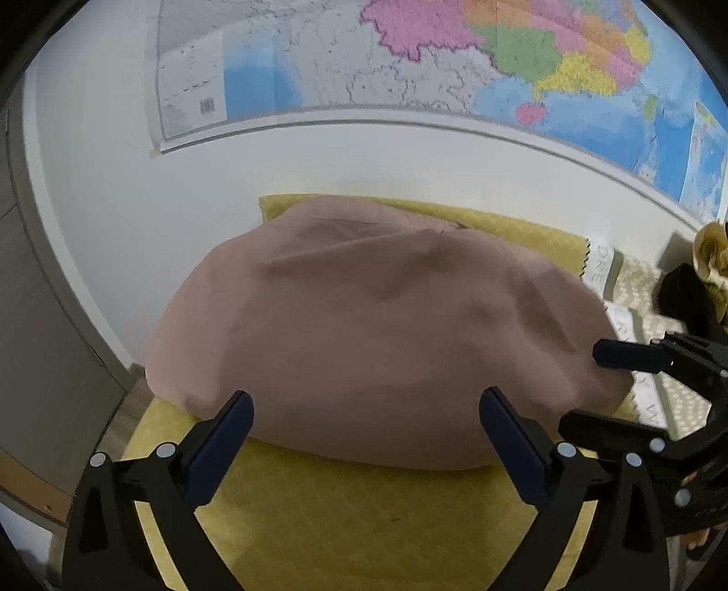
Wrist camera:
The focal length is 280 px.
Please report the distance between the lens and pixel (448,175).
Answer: About 10.9 inches.
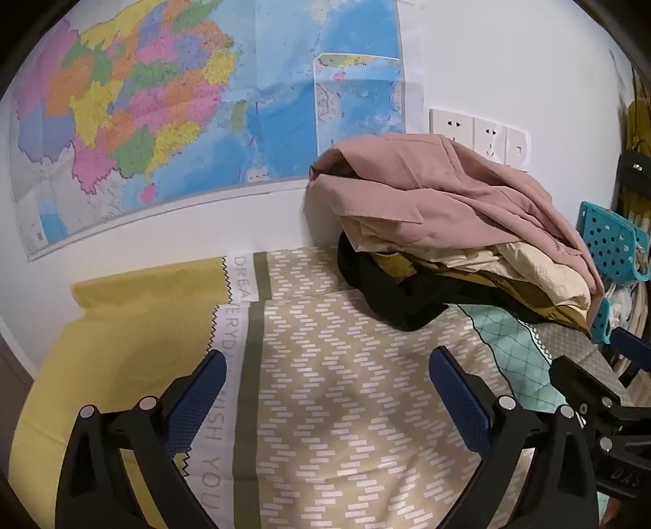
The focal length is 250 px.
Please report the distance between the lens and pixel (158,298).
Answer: About 15.4 inches.
